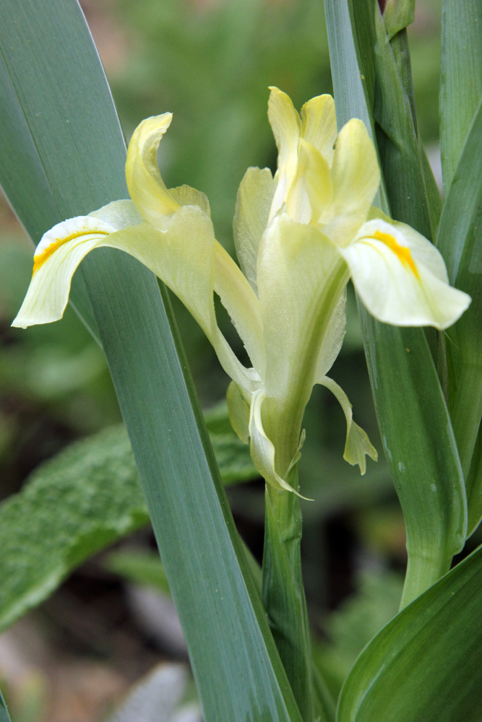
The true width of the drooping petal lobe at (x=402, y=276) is 1.3 cm.
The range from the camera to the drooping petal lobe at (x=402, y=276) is 11.4 cm.
